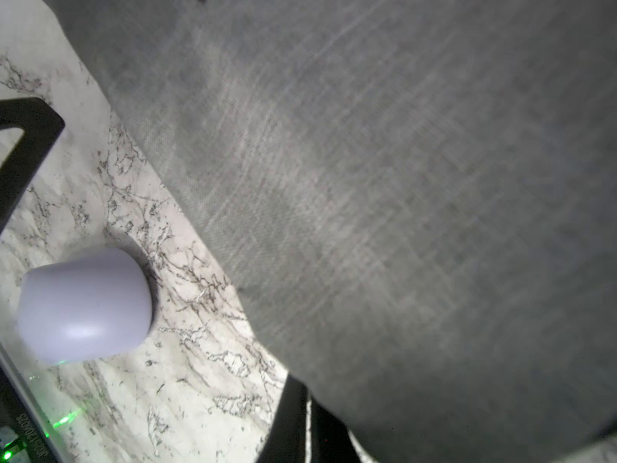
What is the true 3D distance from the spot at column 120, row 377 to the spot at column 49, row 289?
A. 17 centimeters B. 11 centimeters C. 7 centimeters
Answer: C
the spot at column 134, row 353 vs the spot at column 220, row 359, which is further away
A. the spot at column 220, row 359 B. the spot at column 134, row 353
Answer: B
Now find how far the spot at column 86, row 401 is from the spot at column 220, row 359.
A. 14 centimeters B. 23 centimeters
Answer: A
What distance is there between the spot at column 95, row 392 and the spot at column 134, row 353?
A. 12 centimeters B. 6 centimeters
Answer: B
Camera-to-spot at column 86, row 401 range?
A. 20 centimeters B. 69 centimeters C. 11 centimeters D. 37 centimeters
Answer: A
